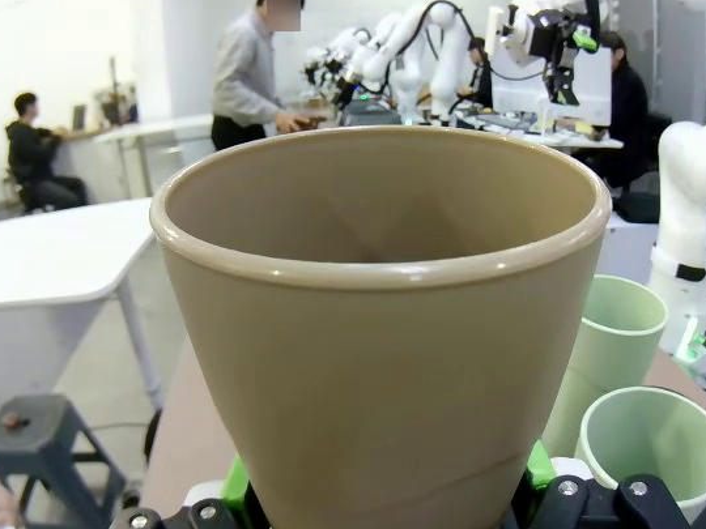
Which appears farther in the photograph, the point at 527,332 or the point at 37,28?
the point at 37,28

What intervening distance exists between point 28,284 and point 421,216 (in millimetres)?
943

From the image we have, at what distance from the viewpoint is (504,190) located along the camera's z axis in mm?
107

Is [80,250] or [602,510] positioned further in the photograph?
[80,250]

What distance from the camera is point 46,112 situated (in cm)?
340.0

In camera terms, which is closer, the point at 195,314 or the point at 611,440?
the point at 195,314

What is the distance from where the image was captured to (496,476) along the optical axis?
7.8 cm

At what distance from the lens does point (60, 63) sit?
325.9 cm

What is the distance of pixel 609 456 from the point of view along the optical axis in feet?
0.79

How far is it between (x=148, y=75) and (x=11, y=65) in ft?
5.26

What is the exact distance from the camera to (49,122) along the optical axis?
343.3 cm

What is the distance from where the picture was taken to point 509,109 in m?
2.11

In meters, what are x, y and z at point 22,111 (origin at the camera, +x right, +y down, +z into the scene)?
(-2.623, -1.216, 2.999)

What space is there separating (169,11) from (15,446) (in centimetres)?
315.5

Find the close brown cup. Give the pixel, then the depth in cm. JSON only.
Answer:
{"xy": [386, 340], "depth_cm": 5.5}

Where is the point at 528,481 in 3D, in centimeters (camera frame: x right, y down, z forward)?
(4.3, 5.3, 10.3)

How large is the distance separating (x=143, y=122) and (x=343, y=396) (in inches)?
143.84

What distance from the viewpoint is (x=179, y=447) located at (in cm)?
41.6
